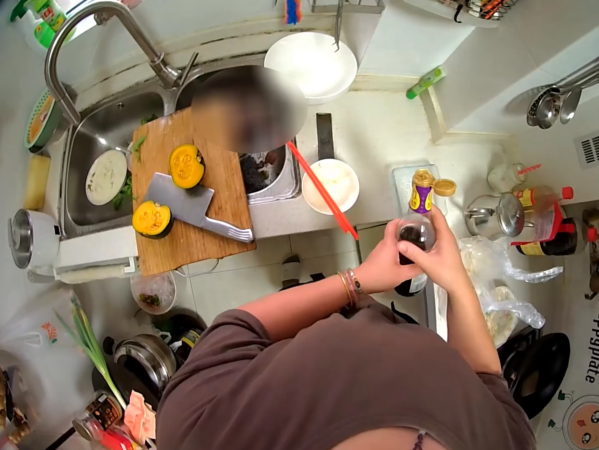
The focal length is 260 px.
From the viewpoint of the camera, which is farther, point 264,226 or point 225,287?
point 225,287

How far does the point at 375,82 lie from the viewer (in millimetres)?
561

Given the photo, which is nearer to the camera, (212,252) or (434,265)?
(434,265)

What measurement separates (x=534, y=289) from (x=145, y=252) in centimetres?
119.2

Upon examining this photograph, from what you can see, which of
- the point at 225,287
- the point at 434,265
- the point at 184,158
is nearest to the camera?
the point at 434,265

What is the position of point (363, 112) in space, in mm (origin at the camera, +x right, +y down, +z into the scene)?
(156, -283, 591)

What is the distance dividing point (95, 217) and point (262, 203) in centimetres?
63.3

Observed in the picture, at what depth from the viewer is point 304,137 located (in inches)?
22.45

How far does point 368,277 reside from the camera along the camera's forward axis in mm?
358

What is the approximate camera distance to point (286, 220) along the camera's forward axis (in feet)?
1.838

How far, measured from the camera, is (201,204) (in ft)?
1.737

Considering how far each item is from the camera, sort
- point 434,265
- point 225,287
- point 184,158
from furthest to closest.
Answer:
point 225,287
point 184,158
point 434,265

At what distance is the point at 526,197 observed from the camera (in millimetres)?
479

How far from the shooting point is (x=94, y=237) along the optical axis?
541 millimetres

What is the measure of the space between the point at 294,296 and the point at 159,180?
1.410 feet

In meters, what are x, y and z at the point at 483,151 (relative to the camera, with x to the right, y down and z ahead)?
(0.529, -0.219, 0.591)

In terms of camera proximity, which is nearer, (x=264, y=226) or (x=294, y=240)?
(x=264, y=226)

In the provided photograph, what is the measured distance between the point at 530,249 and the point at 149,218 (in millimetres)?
971

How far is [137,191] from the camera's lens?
0.544 m

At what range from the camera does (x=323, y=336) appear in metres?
0.248

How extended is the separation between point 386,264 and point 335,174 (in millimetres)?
249

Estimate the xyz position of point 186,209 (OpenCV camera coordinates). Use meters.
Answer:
(-0.249, -0.035, 0.530)

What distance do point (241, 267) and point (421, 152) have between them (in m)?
1.030
